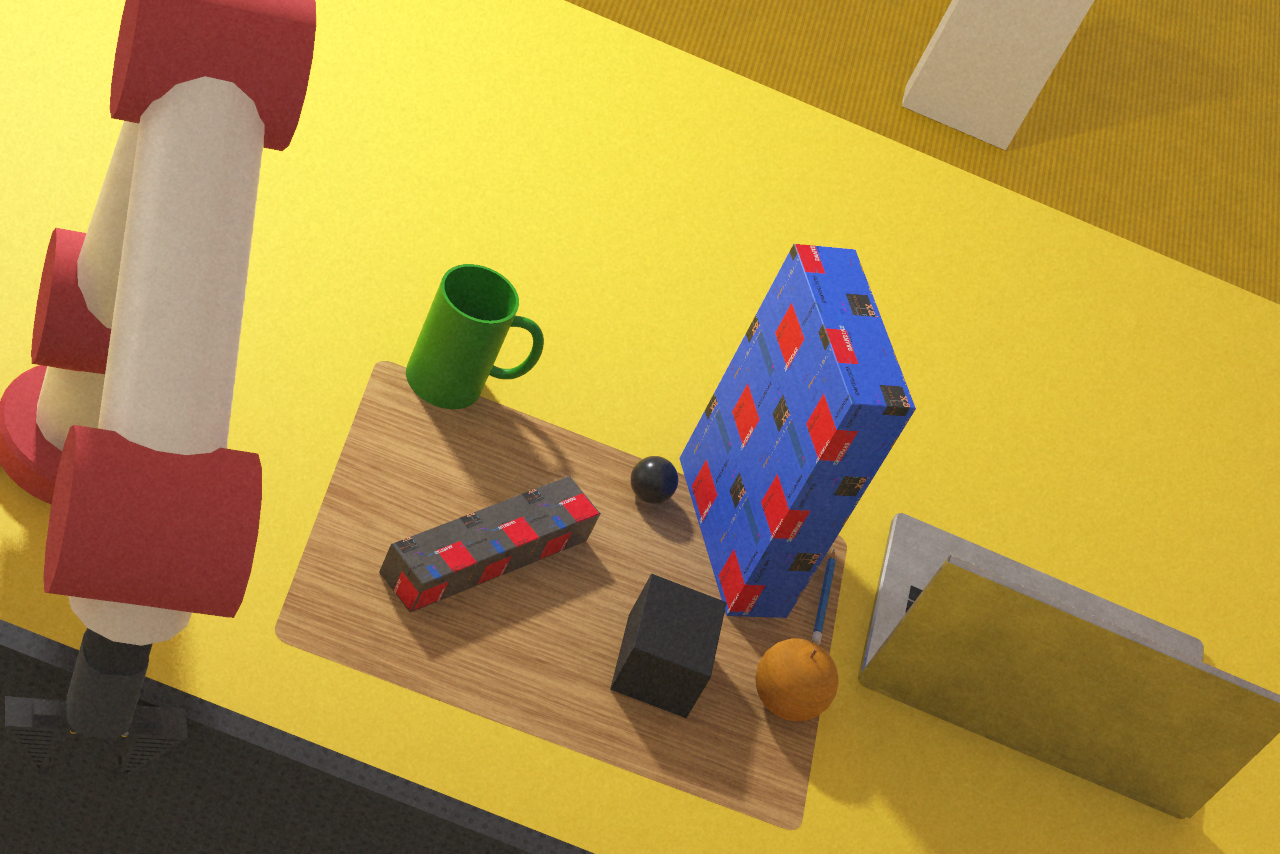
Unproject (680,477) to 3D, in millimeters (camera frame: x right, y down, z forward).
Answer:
(37, 46, 2339)

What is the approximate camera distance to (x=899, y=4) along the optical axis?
184.18 inches

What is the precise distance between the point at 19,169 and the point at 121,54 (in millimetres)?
641

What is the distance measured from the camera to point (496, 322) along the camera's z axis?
222.5cm

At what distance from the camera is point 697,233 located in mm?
2579

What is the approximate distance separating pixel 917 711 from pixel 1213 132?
9.023 ft

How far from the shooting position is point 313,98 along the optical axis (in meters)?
2.517

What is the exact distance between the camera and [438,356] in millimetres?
2256

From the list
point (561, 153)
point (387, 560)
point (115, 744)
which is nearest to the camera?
point (115, 744)

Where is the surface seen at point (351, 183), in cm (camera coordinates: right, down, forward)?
(-27.5, -23.2, 245.3)

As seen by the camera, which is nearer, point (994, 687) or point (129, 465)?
point (129, 465)

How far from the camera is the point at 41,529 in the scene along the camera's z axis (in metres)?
2.053

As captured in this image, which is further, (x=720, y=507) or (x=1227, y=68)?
(x=1227, y=68)

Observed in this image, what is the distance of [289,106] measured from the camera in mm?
1693

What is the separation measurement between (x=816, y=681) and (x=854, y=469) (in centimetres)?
18.2

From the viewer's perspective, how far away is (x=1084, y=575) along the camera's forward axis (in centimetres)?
243.6

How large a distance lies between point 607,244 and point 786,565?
46.2cm

